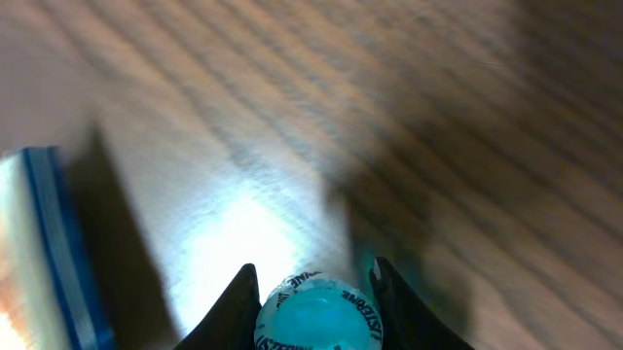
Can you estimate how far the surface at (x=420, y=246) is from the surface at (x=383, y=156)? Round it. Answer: About 4 centimeters
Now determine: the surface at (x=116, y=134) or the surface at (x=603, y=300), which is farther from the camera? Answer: The surface at (x=116, y=134)
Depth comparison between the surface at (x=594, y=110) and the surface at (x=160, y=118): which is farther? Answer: The surface at (x=160, y=118)
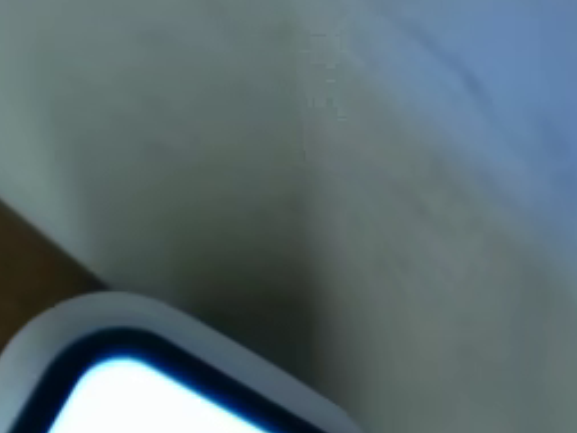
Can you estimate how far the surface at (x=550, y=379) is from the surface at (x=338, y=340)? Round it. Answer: About 6 centimeters
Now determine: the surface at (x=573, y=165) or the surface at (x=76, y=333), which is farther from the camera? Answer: The surface at (x=573, y=165)
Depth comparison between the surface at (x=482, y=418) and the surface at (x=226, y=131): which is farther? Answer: The surface at (x=482, y=418)
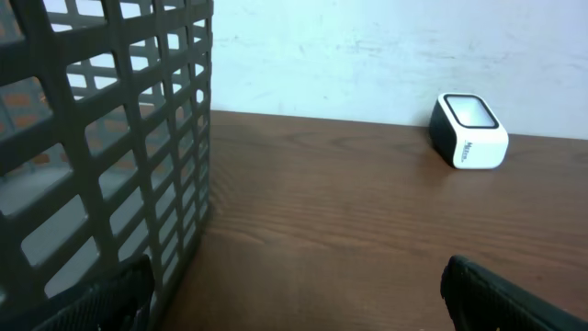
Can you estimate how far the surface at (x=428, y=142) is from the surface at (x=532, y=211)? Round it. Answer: About 20 centimeters
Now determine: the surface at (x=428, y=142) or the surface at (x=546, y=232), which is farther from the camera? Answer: The surface at (x=428, y=142)
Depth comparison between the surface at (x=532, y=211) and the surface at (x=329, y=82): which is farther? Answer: The surface at (x=329, y=82)
